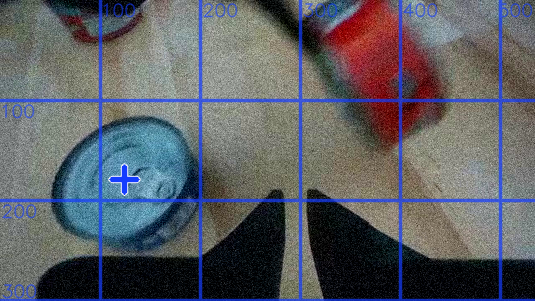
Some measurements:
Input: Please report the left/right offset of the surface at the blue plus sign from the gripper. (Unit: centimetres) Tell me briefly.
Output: 10.0cm left, more or less.
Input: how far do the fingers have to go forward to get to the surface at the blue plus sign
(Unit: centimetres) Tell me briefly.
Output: The surface at the blue plus sign: 5.3cm.
